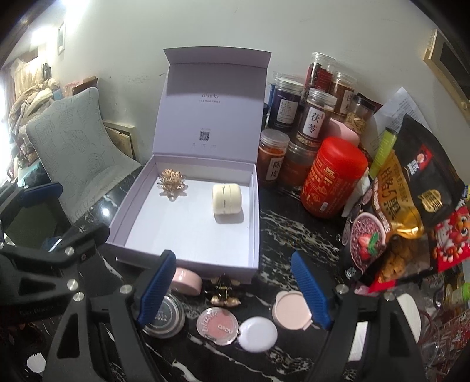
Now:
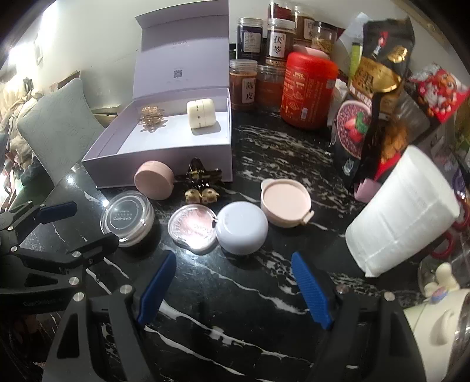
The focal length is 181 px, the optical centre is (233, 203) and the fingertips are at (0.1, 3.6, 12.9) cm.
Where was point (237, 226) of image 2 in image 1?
[255, 340]
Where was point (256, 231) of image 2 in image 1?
[269, 343]
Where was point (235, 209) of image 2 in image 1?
[255, 327]
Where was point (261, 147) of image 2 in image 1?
[279, 242]
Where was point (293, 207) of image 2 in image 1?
[297, 317]
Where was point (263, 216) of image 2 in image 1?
[275, 331]
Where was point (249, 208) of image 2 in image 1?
[266, 325]
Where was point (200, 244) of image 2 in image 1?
[223, 342]
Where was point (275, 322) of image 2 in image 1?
out of view
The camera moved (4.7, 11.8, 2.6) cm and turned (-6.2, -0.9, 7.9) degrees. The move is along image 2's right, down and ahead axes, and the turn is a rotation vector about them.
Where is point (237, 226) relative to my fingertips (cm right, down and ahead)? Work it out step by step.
In image 1: (255, 340)
Lens distortion: too large to triangulate
Estimated depth ≈ 15.8 cm
Right of the camera = (x − centre x) × depth ÷ focal length = (237 − 233) × 15.8 ÷ 181 = 0.3 cm
Down from the camera = (y − centre y) × depth ÷ focal length = (226 − 203) × 15.8 ÷ 181 = 2.0 cm
Offset = (right, down, depth) − fingertips = (0.3, 2.0, 15.8) − (0.1, 3.6, 12.9) = (0.2, -1.6, 2.9) cm
Between the fingers? no
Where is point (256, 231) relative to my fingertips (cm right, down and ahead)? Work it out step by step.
In image 1: (269, 343)
Lens distortion: too large to triangulate
Estimated depth ≈ 15.6 cm
Right of the camera = (x − centre x) × depth ÷ focal length = (256 − 233) × 15.6 ÷ 181 = 2.0 cm
Down from the camera = (y − centre y) × depth ÷ focal length = (231 − 203) × 15.6 ÷ 181 = 2.4 cm
Offset = (right, down, depth) − fingertips = (2.0, 2.4, 15.6) − (0.1, 3.6, 12.9) = (1.9, -1.2, 2.7) cm
Between the fingers? no
